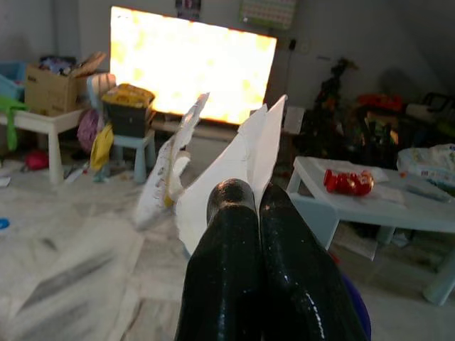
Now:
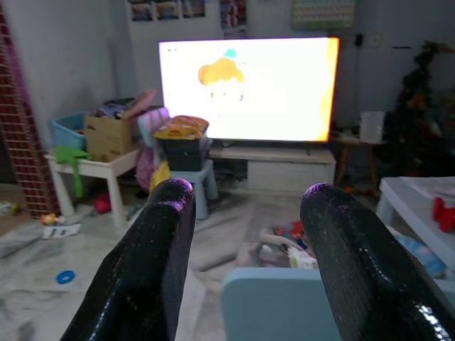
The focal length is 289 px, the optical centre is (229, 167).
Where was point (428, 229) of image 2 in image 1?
[320, 191]
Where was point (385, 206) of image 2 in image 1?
[295, 177]
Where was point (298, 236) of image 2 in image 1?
hidden
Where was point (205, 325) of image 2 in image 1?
[143, 264]
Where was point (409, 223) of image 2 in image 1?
[309, 188]
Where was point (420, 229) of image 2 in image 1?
[315, 191]
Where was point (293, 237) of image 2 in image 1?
hidden
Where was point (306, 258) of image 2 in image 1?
hidden
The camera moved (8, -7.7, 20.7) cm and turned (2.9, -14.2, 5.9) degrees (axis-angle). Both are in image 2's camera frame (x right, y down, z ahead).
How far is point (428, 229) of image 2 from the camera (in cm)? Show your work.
Same point in image 1: (320, 191)
Lens distortion: small
Corrected for the turn = (320, 191) rotated by (-2.9, 14.2, -5.9) degrees = (411, 195)
Disparity in y = 195 - 229 = -34 px
Pixels from centre = 195 - 167 = 28 px
Depth = (focal length * move down - pixels from centre * move ahead) / disparity = (289 * (-7.7) - 28 * 20.7) / (-34) = (-2225.3 - 579.6) / (-34) = -2804.9 / (-34) = 82.5 cm
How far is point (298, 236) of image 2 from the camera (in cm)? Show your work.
Same point in image 1: hidden, so can't triangulate
Estimated depth ~ 125.3 cm
